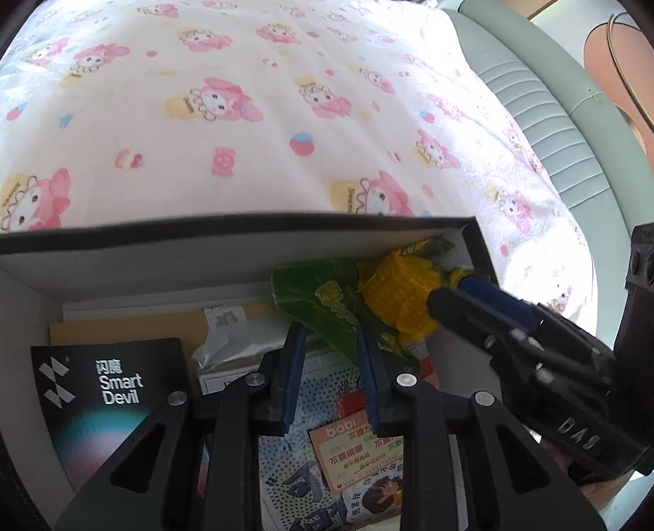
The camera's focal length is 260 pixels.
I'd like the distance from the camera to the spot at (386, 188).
27 cm
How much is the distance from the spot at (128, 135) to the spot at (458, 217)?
27 cm
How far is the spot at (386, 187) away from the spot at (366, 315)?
16 cm
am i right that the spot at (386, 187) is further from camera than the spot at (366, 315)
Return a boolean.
true
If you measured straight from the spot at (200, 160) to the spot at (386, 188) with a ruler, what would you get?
19 cm
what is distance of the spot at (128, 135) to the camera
15 cm
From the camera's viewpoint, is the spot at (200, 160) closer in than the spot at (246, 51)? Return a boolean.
true
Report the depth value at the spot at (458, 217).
15 cm
